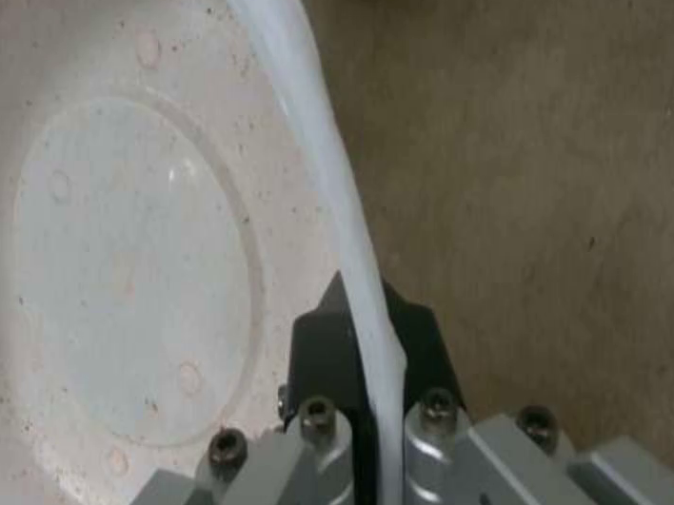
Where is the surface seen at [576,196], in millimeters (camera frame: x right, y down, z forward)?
(347, -61, 685)

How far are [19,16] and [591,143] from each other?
27.67 inches

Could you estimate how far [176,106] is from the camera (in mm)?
167

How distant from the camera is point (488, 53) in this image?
0.70 meters

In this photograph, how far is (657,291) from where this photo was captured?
666 millimetres

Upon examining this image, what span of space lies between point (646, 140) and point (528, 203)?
16.3cm

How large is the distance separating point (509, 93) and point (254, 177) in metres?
0.62

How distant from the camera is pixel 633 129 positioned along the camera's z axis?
0.66m

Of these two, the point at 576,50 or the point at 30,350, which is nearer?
the point at 30,350

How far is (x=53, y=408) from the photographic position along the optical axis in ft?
0.65

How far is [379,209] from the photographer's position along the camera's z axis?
76.8cm

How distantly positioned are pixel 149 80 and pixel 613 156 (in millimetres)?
681

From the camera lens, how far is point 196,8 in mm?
153

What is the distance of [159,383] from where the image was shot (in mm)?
184

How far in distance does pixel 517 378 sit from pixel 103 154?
27.06 inches

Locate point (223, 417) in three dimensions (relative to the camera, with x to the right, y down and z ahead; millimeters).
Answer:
(-45, 48, 179)

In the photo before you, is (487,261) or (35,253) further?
(487,261)

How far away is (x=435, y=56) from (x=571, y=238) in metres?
0.29

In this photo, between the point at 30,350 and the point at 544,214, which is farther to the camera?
the point at 544,214

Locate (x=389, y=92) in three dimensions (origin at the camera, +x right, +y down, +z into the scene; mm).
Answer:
(84, -192, 748)

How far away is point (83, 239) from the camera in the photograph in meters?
0.18
